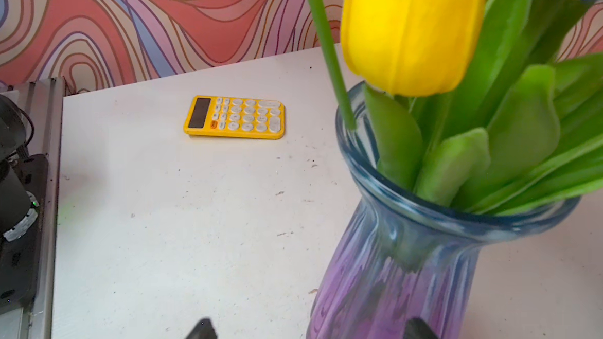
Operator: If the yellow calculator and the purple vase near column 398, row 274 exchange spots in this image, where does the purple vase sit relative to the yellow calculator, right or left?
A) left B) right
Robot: A
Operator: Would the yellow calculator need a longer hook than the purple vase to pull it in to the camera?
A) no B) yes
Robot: B
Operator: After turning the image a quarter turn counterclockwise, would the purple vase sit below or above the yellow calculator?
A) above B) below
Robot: A
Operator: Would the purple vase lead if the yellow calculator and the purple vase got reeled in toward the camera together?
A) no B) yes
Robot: B
